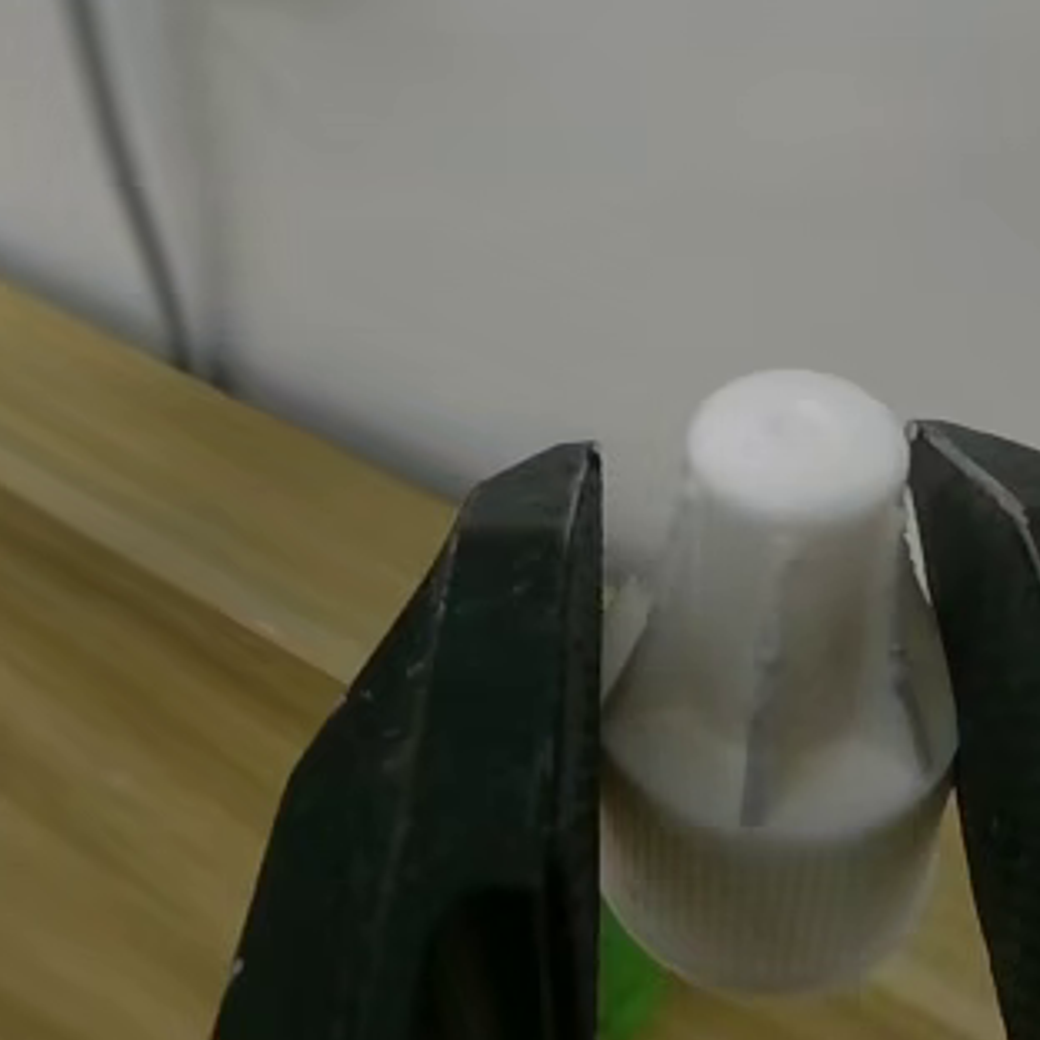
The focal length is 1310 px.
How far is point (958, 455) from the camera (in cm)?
9.2
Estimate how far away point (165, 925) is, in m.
0.237
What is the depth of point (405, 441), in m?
0.359
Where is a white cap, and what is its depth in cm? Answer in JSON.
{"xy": [775, 665], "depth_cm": 8.1}
